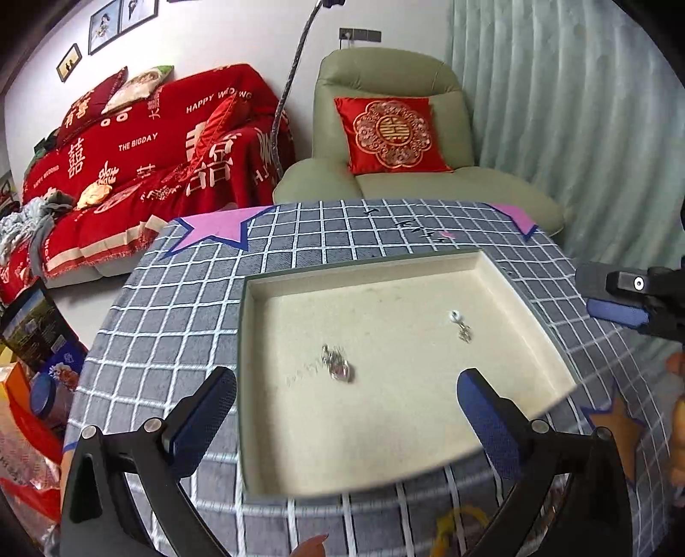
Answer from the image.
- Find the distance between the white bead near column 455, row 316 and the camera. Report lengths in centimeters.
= 25.8
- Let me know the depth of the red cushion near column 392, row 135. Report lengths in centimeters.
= 86.2
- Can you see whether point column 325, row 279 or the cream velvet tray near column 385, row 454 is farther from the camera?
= point column 325, row 279
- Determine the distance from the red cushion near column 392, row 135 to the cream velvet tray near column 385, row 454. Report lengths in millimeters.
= 1009
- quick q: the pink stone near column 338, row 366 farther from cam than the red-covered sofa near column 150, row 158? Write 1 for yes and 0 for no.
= 0
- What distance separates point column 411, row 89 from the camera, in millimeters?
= 918
